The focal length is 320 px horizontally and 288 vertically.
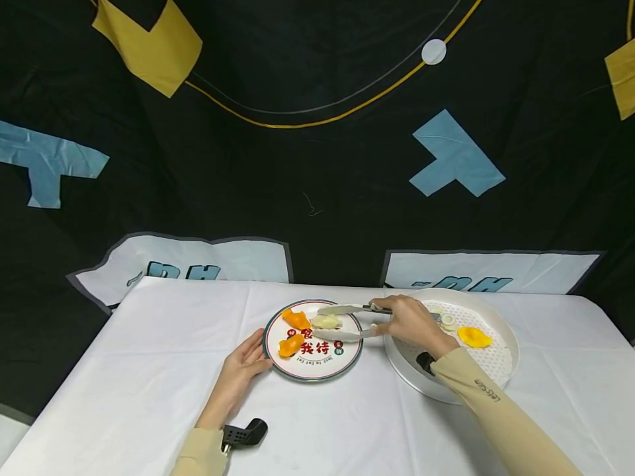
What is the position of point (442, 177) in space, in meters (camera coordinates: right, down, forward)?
(0.191, -0.103, 0.478)

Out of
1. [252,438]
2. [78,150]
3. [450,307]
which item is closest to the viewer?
[252,438]

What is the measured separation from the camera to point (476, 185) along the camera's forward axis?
19.02 inches

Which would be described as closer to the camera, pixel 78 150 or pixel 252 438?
pixel 252 438

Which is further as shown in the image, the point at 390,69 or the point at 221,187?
the point at 221,187

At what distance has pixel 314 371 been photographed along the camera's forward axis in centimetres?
54.5

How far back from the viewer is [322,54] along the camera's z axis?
357 millimetres

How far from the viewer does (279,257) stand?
2.141 feet

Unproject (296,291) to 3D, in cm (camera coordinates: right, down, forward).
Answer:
(-4.3, 12.8, 69.7)

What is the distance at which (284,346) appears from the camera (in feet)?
1.861

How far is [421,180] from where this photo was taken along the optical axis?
1.584 ft

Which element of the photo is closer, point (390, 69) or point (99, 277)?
point (390, 69)

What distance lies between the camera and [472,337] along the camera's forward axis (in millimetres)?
577

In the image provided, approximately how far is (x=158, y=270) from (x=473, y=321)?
662 millimetres

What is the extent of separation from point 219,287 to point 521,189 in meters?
0.608

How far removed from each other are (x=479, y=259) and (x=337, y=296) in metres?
0.297

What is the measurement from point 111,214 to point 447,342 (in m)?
0.583

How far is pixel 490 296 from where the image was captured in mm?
670

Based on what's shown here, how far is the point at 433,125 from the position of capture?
1.376 feet

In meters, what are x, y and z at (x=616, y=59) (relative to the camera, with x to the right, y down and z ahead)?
(0.349, -0.233, 0.349)

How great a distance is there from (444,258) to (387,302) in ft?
0.548

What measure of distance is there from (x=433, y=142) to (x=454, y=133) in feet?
0.099

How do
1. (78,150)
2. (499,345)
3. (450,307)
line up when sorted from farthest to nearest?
(450,307), (499,345), (78,150)
